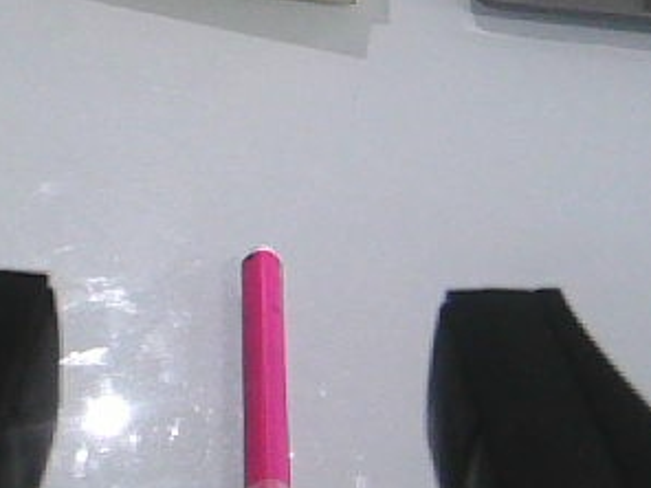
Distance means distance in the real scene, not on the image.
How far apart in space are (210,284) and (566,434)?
1.098ft

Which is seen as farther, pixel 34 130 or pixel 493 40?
pixel 493 40

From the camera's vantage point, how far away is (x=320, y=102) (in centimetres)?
49.7

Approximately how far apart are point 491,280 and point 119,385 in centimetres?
15.5

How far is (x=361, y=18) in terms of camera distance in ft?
1.769

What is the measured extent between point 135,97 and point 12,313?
1.264ft

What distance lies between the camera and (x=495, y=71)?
528 millimetres

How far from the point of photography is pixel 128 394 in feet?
1.269

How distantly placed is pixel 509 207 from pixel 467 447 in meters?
0.380

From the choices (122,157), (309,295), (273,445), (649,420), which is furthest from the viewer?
(122,157)

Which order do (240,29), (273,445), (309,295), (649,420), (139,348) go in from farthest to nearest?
(240,29)
(309,295)
(139,348)
(273,445)
(649,420)

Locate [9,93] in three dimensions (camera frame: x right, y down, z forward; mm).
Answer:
(-141, -66, 470)

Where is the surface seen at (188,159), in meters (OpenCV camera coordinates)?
(-0.059, -0.036, 0.462)

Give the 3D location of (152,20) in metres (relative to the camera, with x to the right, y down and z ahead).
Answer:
(-0.084, -0.108, 0.515)

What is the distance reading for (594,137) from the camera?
20.01 inches

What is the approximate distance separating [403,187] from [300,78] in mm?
79

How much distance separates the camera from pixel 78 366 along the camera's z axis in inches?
15.36

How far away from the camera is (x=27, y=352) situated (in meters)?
0.101

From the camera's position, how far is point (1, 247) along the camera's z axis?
0.418 metres

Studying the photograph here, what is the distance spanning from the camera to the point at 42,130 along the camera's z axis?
0.459 metres

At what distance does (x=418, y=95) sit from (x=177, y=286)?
6.33 inches

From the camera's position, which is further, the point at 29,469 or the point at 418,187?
the point at 418,187
